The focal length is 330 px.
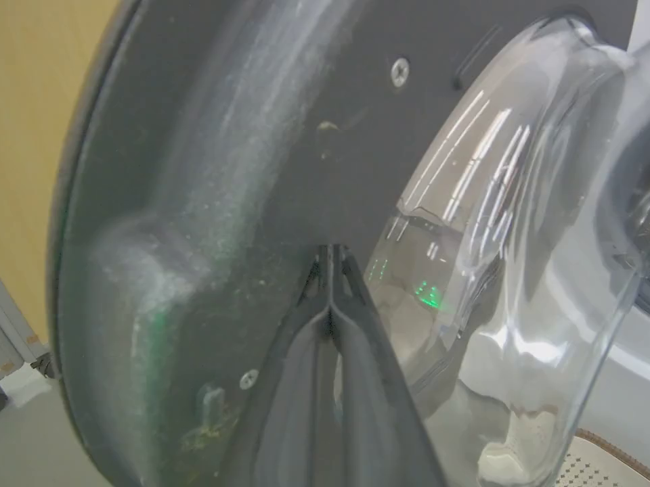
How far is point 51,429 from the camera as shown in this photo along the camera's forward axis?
659 millimetres

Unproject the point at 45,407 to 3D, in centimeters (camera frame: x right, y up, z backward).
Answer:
(-59.7, -35.1, -70.1)

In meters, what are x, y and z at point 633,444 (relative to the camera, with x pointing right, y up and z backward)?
(0.488, -0.321, -0.481)

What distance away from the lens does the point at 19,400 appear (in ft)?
2.351

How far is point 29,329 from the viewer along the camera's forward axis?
720mm

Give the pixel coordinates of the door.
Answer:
(231, 135)

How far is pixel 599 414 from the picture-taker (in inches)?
19.52

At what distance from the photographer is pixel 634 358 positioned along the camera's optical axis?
43.5 centimetres

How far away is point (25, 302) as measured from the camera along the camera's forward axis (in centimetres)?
69.9

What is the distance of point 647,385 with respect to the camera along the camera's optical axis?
428 millimetres

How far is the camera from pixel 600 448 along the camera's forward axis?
1.412 ft
